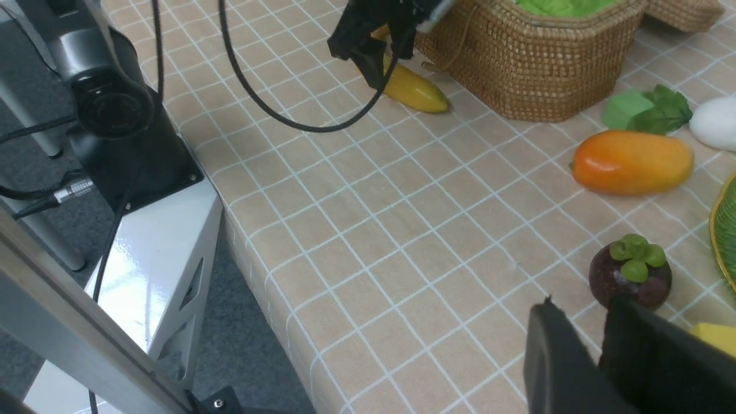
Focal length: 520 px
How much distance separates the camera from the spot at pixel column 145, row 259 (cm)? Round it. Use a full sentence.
The spot at pixel column 145, row 259 has a depth from the camera of 55 cm.

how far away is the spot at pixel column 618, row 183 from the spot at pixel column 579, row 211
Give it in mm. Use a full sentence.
A string stretched from the spot at pixel column 579, row 211 to the spot at pixel column 618, row 183 would measure 45 mm.

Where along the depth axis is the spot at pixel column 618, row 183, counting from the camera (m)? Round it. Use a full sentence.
The spot at pixel column 618, row 183 has a depth from the camera of 0.51 m.

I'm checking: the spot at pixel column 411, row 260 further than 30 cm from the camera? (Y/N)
Y

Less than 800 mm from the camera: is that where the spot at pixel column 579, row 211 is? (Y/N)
Y

